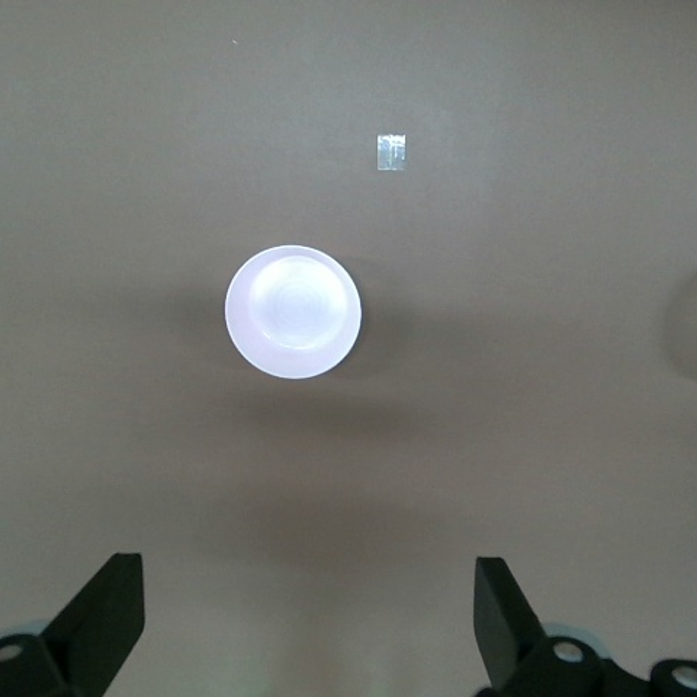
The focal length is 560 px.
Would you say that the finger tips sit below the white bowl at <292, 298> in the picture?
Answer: yes
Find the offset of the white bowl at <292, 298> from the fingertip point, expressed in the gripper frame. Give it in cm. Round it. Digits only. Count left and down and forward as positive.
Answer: 4, -8, 38
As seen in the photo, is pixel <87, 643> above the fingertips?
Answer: no
